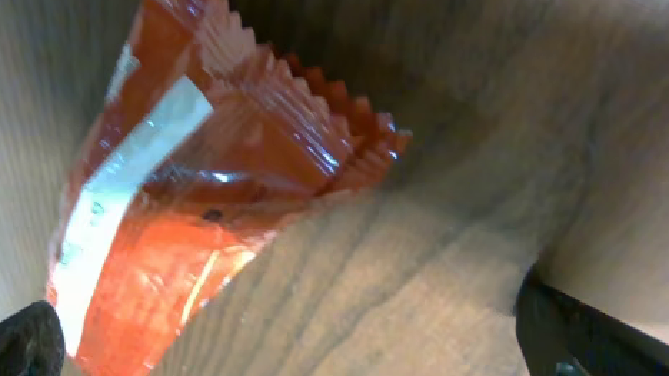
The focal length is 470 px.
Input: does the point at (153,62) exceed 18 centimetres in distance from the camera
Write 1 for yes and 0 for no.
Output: 0
